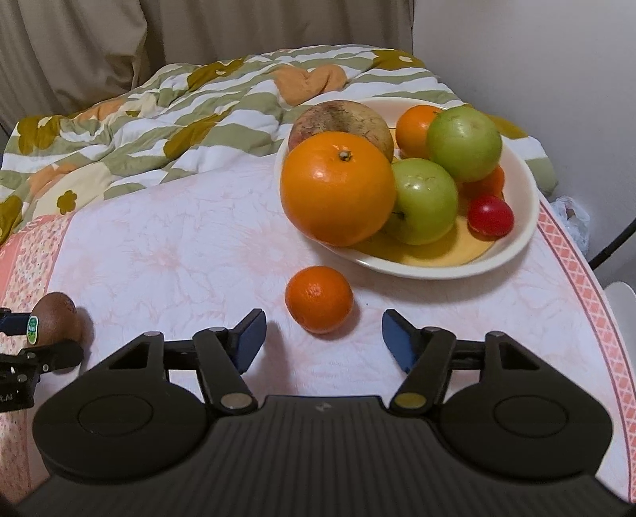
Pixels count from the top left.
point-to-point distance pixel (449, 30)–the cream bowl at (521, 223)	98.8 cm
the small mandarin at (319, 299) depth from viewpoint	14.8 cm
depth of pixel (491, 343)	8.0 cm
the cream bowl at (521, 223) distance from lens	16.9 cm
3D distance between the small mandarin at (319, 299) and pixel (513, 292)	13.2 cm
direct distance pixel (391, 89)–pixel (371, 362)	73.7 cm
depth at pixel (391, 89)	69.1 cm
